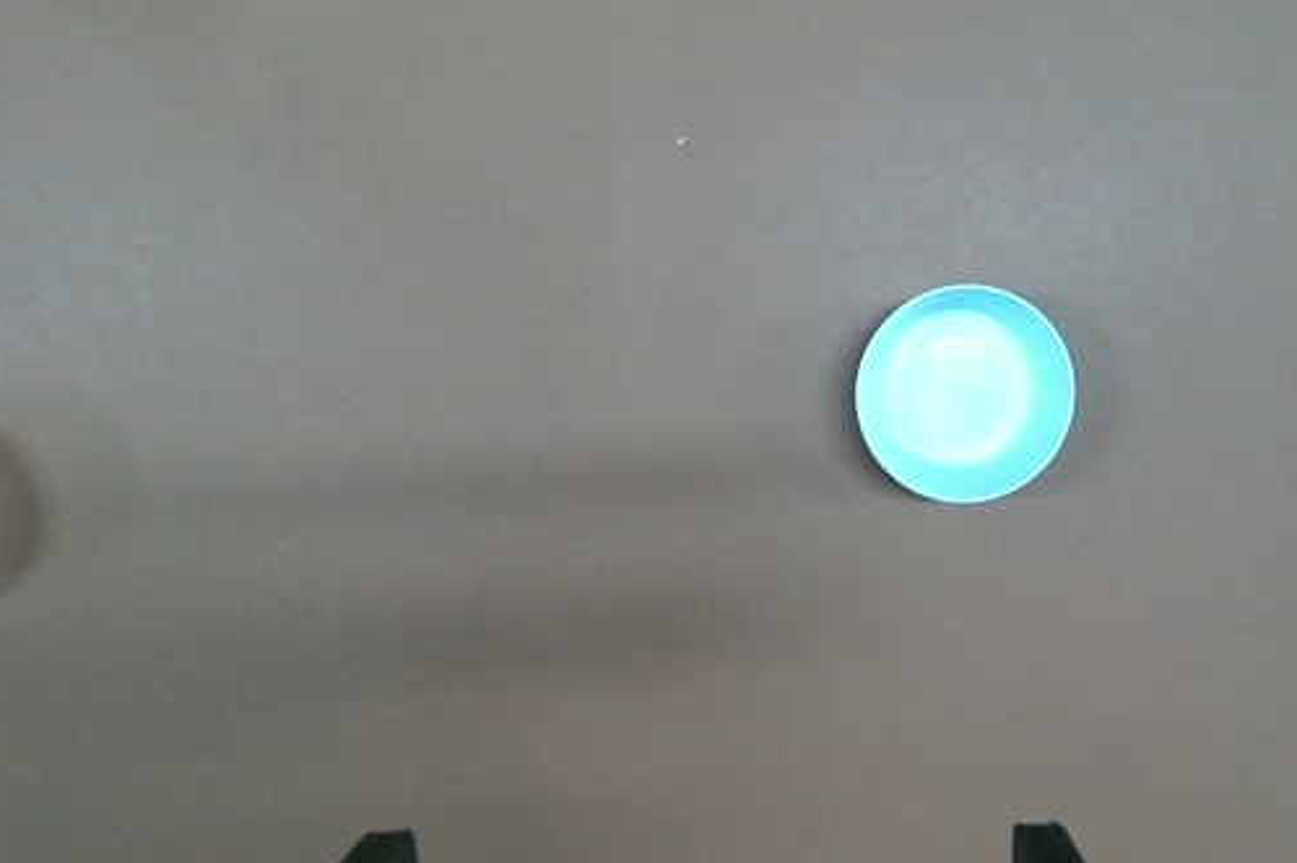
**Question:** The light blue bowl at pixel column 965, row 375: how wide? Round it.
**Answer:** Somewhere near 12cm.

